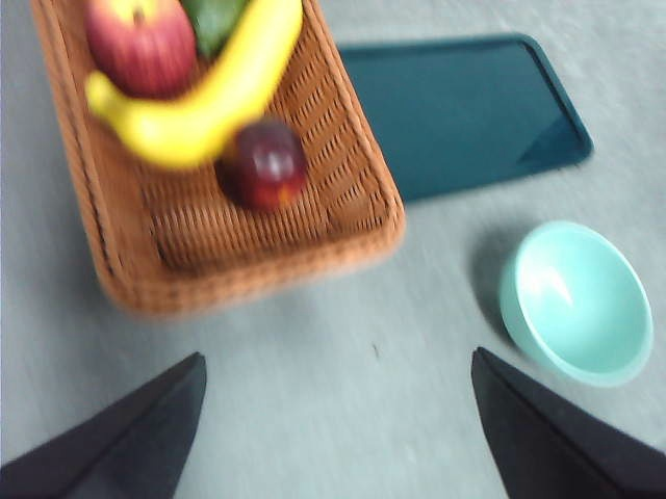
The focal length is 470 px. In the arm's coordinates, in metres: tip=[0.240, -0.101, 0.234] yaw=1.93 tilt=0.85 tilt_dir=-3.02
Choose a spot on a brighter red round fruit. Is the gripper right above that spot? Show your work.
Brighter red round fruit: at (142, 44)
Going straight down, the gripper lands at: (259, 436)
Offset right in the image ≈ -0.101 m
Offset up in the image ≈ 0.226 m
Image right, in the arm's axes = (cos(yaw), sin(yaw)) = (cos(1.93), sin(1.93)) = (-0.352, 0.936)
Image up, in the arm's axes = (-sin(yaw), cos(yaw)) = (-0.936, -0.352)
Move = offset right × image right + offset up × image up = -0.101 × (-0.352, 0.936) + 0.226 × (-0.936, -0.352) = (-0.176, -0.174) m
Goal = tip + move = (0.240, -0.101) + (-0.176, -0.174) = (0.064, -0.275) m
Distance to move = √((-0.176)² + (-0.174)²) = 0.247 m
Lined up (within 0.02 m)? 0.247 ≥ 0.02, so no
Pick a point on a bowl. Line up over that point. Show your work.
Bowl: at (574, 306)
Going straight down, the gripper lands at: (259, 436)
Offset right in the image ≈ 0.270 m
Offset up in the image ≈ 0.114 m
Image right, in the arm's axes = (cos(yaw), sin(yaw)) = (cos(1.93), sin(1.93)) = (-0.352, 0.936)
Image up, in the arm's axes = (-sin(yaw), cos(yaw)) = (-0.936, -0.352)
Move = offset right × image right + offset up × image up = 0.270 × (-0.352, 0.936) + 0.114 × (-0.936, -0.352) = (-0.202, 0.213) m
Goal = tip + move = (0.240, -0.101) + (-0.202, 0.213) = (0.038, 0.112) m
Distance to move = √((-0.202)² + 0.213²) = 0.294 m
Lined up already (within 0.02 m)? 0.294 ≥ 0.02, so no
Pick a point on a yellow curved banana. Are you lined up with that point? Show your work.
Yellow curved banana: at (177, 134)
Going straight down, the gripper lands at: (259, 436)
Offset right in the image ≈ -0.073 m
Offset up in the image ≈ 0.175 m
Image right, in the arm's axes = (cos(yaw), sin(yaw)) = (cos(1.93), sin(1.93)) = (-0.352, 0.936)
Image up, in the arm's axes = (-sin(yaw), cos(yaw)) = (-0.936, -0.352)
Move = offset right × image right + offset up × image up = -0.073 × (-0.352, 0.936) + 0.175 × (-0.936, -0.352) = (-0.138, -0.130) m
Goal = tip + move = (0.240, -0.101) + (-0.138, -0.130) = (0.102, -0.231) m
Distance to move = √((-0.138)² + (-0.130)²) = 0.190 m
Lined up (within 0.02 m)? 0.190 ≥ 0.02, so no
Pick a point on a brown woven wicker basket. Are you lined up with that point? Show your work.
Brown woven wicker basket: at (177, 250)
Going straight down, the gripper lands at: (259, 436)
Offset right in the image ≈ -0.068 m
Offset up in the image ≈ 0.118 m
Image right, in the arm's axes = (cos(yaw), sin(yaw)) = (cos(1.93), sin(1.93)) = (-0.352, 0.936)
Image up, in the arm's axes = (-sin(yaw), cos(yaw)) = (-0.936, -0.352)
Move = offset right × image right + offset up × image up = -0.068 × (-0.352, 0.936) + 0.118 × (-0.936, -0.352) = (-0.087, -0.105) m
Goal = tip + move = (0.240, -0.101) + (-0.087, -0.105) = (0.153, -0.206) m
Distance to move = √((-0.087)² + (-0.105)²) = 0.136 m
Lined up (within 0.02 m)? 0.136 ≥ 0.02, so no
